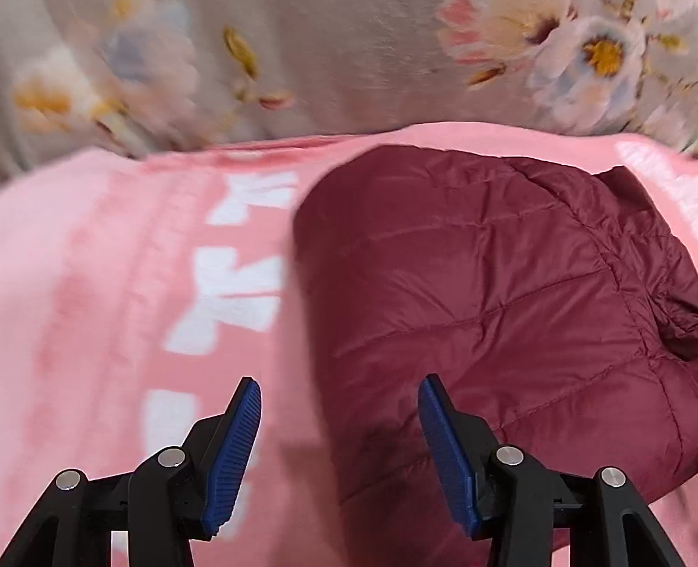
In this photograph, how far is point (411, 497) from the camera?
0.422 feet

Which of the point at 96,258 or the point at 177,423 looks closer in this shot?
the point at 177,423

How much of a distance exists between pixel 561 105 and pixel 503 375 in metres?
0.47

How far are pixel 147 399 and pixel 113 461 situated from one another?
54 mm

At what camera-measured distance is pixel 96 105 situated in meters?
0.35

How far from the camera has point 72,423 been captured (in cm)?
21.1

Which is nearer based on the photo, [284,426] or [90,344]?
[284,426]

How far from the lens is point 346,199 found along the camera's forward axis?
0.26 m

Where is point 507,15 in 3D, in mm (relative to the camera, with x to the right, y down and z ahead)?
(181, -304, 309)

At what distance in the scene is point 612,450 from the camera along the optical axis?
119 millimetres

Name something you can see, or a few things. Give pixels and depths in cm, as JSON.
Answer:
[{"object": "pink blanket", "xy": [58, 347], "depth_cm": 24.5}, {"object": "maroon quilted jacket", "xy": [504, 300], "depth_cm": 17.5}]

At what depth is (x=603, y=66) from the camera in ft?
1.18

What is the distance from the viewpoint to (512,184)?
0.23 metres

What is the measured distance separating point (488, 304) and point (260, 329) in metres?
0.17

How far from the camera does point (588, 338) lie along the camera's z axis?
0.503 ft

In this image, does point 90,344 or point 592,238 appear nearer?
point 592,238

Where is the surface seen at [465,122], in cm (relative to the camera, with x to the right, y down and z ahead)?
(15.6, -21.6, 44.6)

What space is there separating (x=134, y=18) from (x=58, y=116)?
17.6cm
